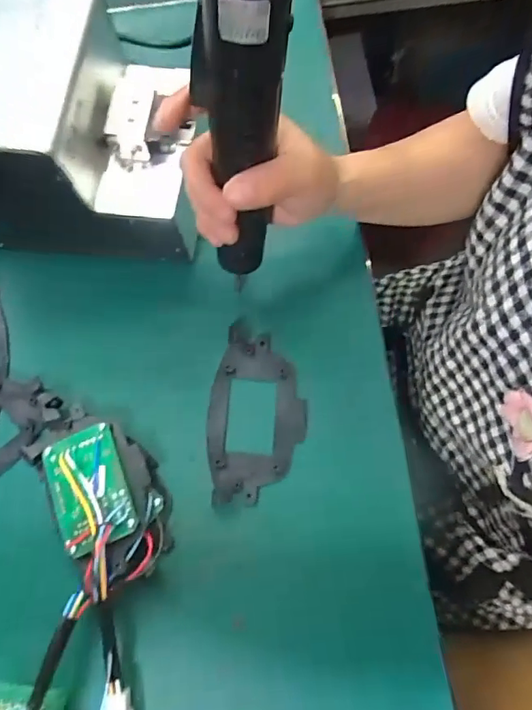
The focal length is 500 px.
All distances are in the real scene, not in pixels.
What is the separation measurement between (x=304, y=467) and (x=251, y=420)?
66 millimetres

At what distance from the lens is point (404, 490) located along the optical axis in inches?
15.51

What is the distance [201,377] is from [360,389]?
0.129 metres

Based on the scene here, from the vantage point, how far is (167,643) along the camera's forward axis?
33.9 centimetres

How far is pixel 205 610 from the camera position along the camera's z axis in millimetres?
353

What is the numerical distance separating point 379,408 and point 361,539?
0.099 meters

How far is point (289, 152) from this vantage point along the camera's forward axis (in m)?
0.273

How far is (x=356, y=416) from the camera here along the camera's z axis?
0.410 m

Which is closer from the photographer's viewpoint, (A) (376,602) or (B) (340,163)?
(B) (340,163)

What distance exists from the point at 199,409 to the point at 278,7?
27.0 centimetres

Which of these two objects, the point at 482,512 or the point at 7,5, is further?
the point at 482,512

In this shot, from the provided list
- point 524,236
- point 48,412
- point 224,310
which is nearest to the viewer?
point 524,236

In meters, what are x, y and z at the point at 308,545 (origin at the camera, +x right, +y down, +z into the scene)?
(0.030, 0.139, 0.379)

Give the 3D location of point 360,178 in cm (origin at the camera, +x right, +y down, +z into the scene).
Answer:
(6.1, -11.4, 31.6)

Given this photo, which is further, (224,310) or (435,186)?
(224,310)

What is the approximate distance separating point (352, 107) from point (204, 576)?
3.776 ft

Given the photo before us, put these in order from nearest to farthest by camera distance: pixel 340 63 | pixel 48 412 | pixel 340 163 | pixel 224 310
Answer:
pixel 340 163 → pixel 48 412 → pixel 224 310 → pixel 340 63

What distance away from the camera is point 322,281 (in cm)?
39.1

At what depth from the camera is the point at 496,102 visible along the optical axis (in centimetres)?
32.4

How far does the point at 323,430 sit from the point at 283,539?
0.287ft

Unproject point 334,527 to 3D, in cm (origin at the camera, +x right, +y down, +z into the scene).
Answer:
(5.0, 12.8, 38.5)

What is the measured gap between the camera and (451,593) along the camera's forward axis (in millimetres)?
506

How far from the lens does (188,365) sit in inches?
15.38
